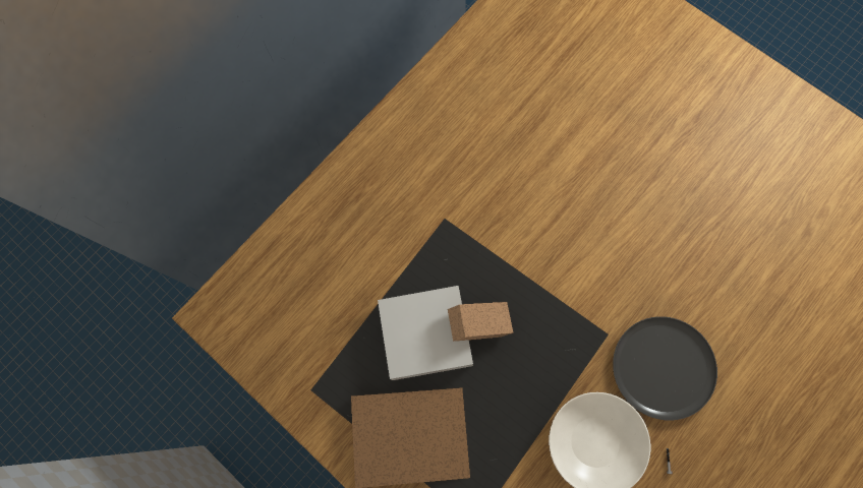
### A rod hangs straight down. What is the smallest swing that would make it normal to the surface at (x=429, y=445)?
9°

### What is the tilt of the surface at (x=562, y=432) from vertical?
60°

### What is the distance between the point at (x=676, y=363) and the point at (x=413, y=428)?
354 millimetres

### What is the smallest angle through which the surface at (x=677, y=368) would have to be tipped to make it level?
0°

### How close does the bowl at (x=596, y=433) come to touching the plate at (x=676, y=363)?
11 millimetres

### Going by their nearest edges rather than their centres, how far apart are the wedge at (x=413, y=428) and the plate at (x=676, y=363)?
198 millimetres

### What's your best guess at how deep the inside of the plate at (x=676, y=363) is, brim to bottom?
9 millimetres

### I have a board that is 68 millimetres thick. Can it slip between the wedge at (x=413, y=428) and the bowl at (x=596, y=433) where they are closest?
yes

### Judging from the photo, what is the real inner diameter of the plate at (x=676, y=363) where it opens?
131 millimetres

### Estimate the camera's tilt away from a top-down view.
15°

